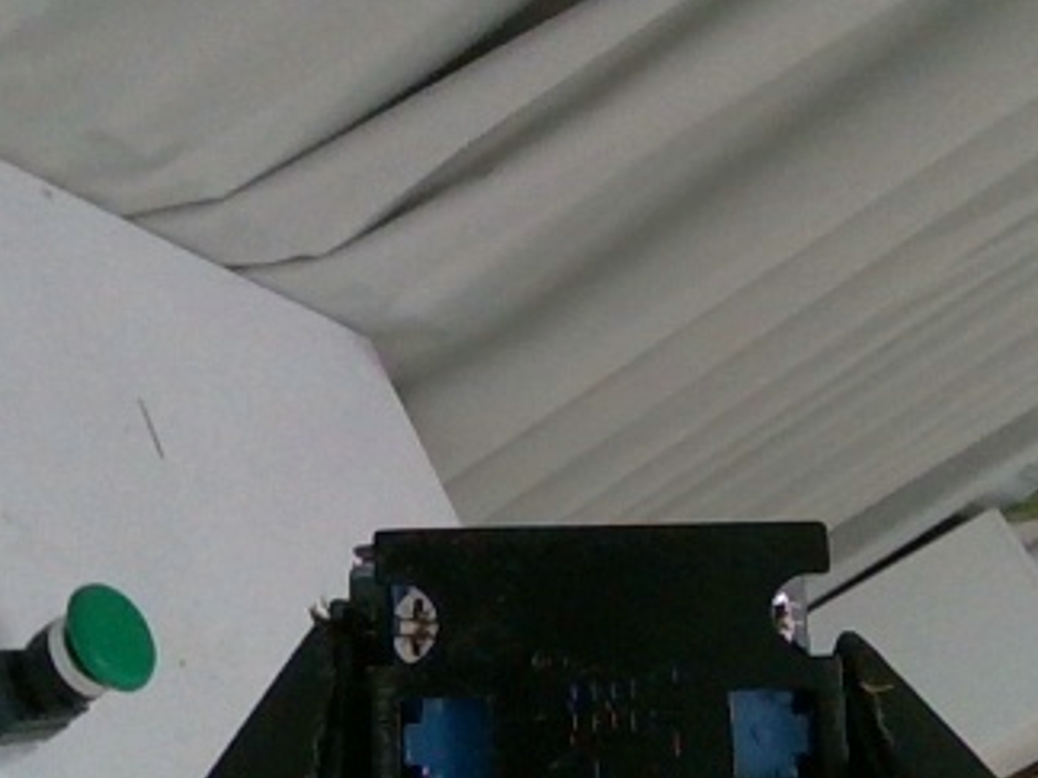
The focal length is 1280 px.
Input: From this view, does the green-capped button appear narrower than 0.08 m?
Output: Yes.
Input: right or left: to end up in the horizontal centre of the frame, which way does the green-capped button move?
Output: Right.
